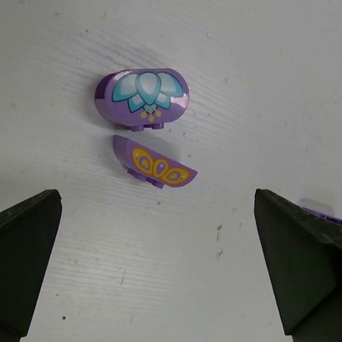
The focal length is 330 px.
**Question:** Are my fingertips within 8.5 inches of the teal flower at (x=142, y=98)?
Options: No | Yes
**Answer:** Yes

